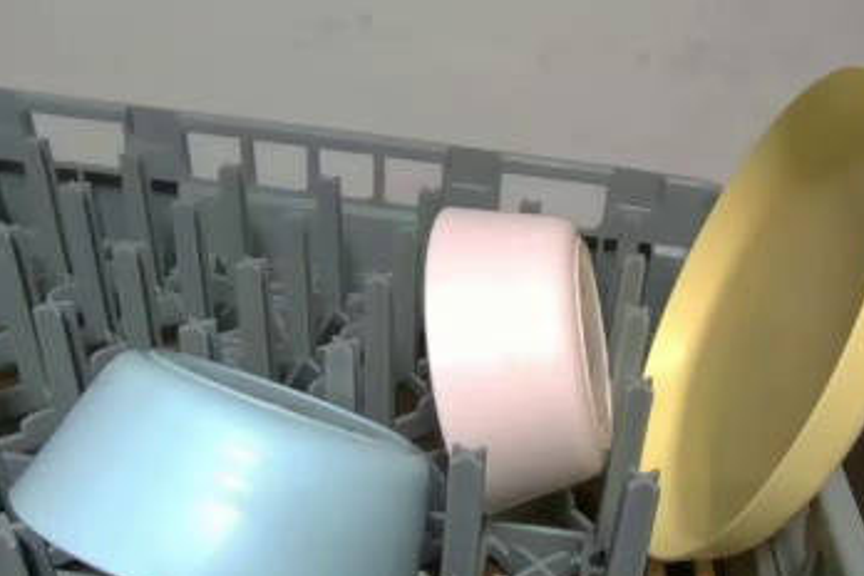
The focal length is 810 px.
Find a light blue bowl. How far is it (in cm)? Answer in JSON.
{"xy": [219, 487], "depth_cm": 19.3}
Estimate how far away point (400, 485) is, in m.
0.225
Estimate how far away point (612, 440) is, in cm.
29.8
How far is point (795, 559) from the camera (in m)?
0.249
